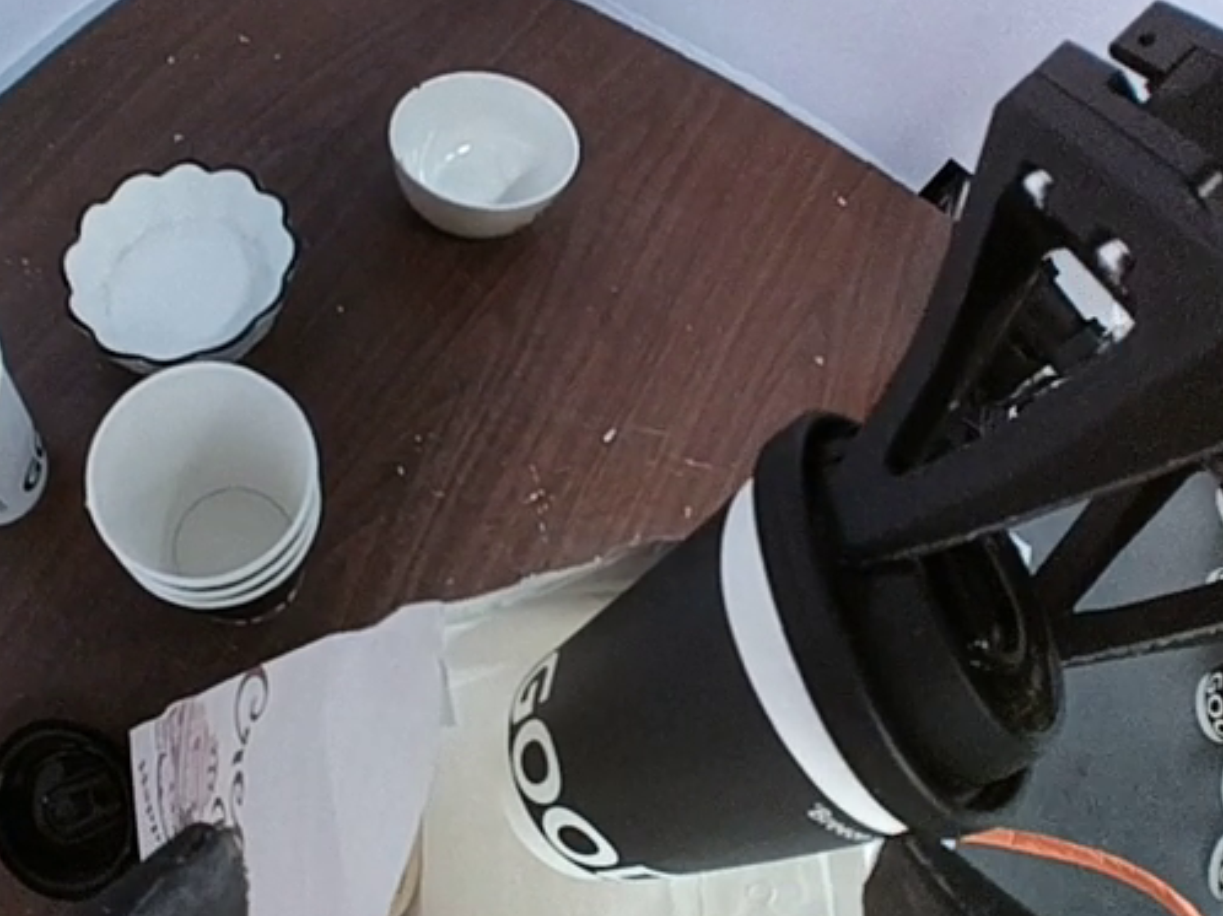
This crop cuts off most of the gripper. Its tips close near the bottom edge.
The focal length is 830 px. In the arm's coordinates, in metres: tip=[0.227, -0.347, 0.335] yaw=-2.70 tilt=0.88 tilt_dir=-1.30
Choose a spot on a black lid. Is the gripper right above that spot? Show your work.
Black lid: pixel (55, 794)
Where the gripper would land: (423, 830)
Error right in the image ≈ -0.187 m
Error up in the image ≈ -0.003 m
Image right, in the arm's axes = (cos(yaw), sin(yaw)) = (cos(-2.70), sin(-2.70)) = (-0.904, -0.427)
Image up, in the arm's axes = (-sin(yaw), cos(yaw)) = (0.427, -0.904)
Move = error right * image right + error up * image up = -0.187 * (-0.904, -0.427) + (-0.003) * (0.427, -0.904) = (0.168, 0.083) m
New position = tip + move = (0.227, -0.347) + (0.168, 0.083) = (0.395, -0.264) m
Distance to move = sqrt(0.168^2 + 0.083^2) = 0.187 m
Lined up (within 0.02 m)? 0.187 >= 0.02, so no
